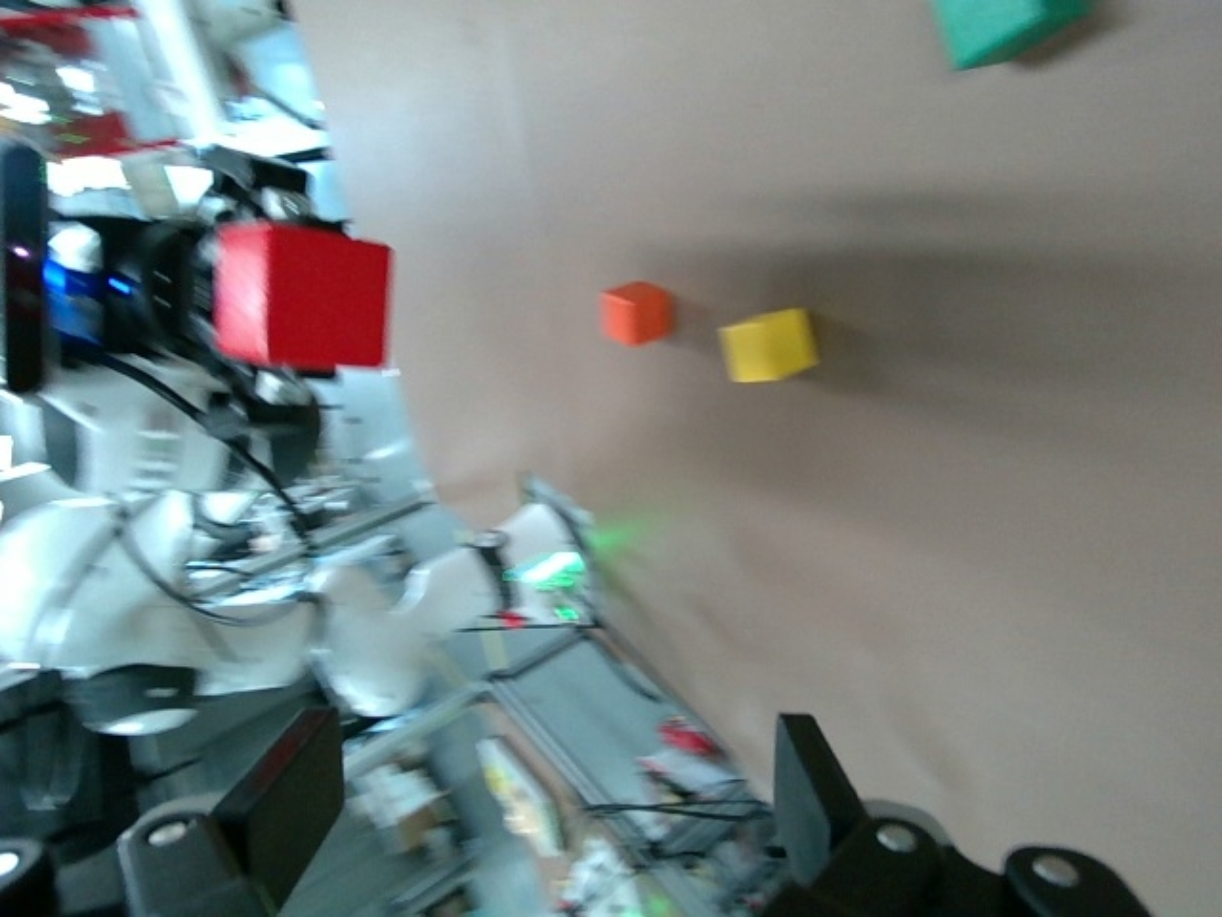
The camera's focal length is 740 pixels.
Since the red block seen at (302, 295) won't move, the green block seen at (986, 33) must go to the left in the image to meet it.
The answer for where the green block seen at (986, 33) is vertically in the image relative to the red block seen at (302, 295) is up.
